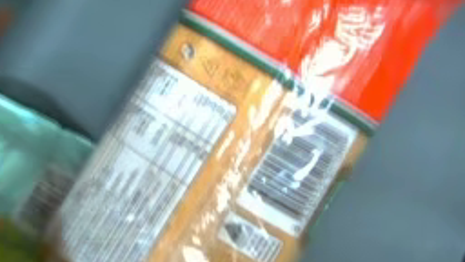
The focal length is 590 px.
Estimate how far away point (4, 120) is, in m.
0.244
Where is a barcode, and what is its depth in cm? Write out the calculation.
Pixel: (304, 157)
Edges: (268, 221), (328, 113)
Span in pixels = sqrt((328 - 268)**2 + (221 - 113)**2) = 124 px
True span ~ 4.4 cm
Distance from the camera = focal length * true span / span in pixels = 590 * 4.4 / 124 = 20.9 cm
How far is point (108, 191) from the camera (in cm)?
21.9
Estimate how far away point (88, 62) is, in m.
0.260
